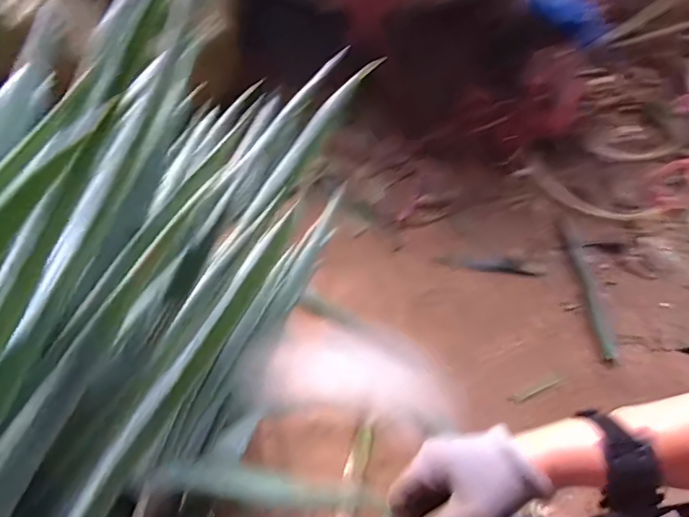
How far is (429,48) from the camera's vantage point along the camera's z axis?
1.144 m

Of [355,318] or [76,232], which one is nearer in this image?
[76,232]

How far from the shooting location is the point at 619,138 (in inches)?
41.96

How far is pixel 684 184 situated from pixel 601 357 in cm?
43.7

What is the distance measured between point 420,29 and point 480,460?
1043 millimetres

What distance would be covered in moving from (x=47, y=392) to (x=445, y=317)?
2.351 ft

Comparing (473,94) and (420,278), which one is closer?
(420,278)

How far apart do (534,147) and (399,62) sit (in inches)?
15.45

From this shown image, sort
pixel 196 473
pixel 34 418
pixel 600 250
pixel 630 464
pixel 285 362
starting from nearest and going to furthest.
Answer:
pixel 34 418
pixel 630 464
pixel 196 473
pixel 285 362
pixel 600 250

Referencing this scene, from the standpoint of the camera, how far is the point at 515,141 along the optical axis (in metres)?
1.093

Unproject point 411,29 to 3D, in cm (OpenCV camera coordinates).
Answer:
(15.7, -53.6, 114.5)

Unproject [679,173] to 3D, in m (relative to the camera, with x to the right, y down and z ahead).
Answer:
(0.701, -0.174, 1.007)

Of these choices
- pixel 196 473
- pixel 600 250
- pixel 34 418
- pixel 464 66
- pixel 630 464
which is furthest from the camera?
pixel 464 66

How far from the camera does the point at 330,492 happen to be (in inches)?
29.81

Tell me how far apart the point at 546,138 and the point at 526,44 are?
19.8 cm

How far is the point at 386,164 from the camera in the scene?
1.021 m

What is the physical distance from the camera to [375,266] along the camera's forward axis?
0.897 metres

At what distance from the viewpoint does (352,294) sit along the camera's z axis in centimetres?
87.8

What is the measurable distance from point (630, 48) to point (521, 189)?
0.502 m

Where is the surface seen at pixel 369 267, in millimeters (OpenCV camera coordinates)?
(47, 20, 895)

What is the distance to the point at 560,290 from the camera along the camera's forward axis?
2.955 feet

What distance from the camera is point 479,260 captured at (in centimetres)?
91.2

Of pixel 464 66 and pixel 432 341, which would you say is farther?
pixel 464 66
